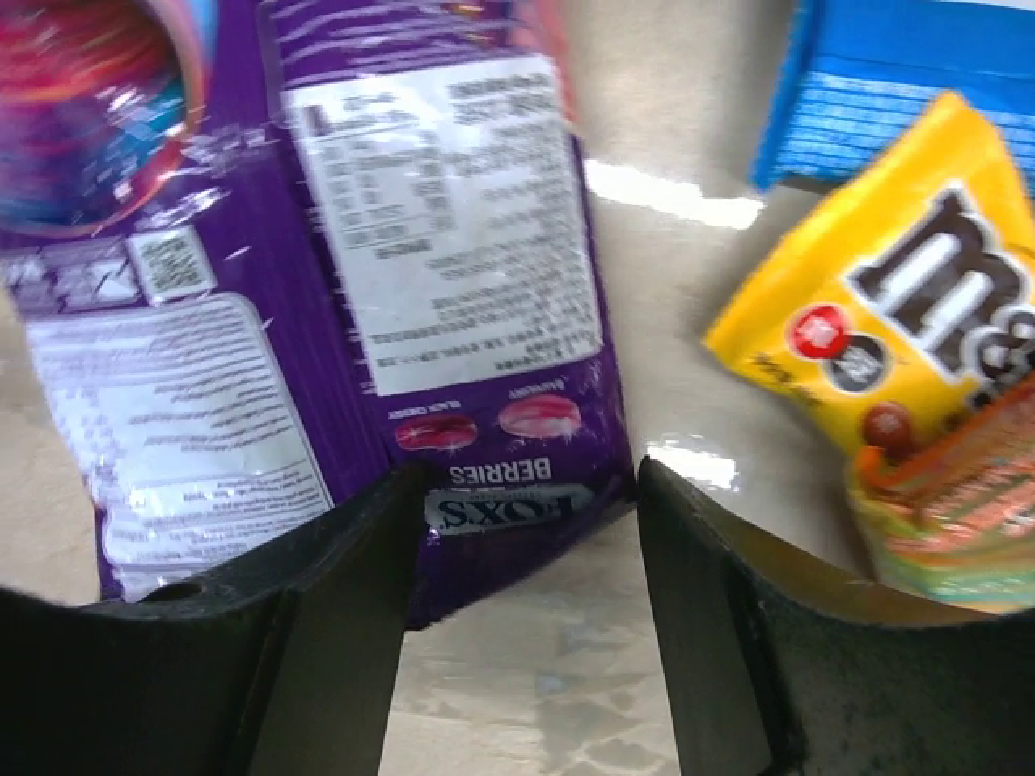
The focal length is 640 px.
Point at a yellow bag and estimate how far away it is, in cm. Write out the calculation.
Position in the image: (885, 314)
Edges: (821, 203), (993, 395)
Apparent size = sqrt((993 - 821)^2 + (395 - 203)^2) = 258 px
True size ≈ 5.5 cm
Depth = focal length * true size / apparent size = 640 * 5.5 / 258 = 13.6 cm
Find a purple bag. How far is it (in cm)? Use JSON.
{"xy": [426, 112], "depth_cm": 11.5}
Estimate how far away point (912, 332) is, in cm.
13.3
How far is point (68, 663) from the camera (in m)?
0.043
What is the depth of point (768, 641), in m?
0.067
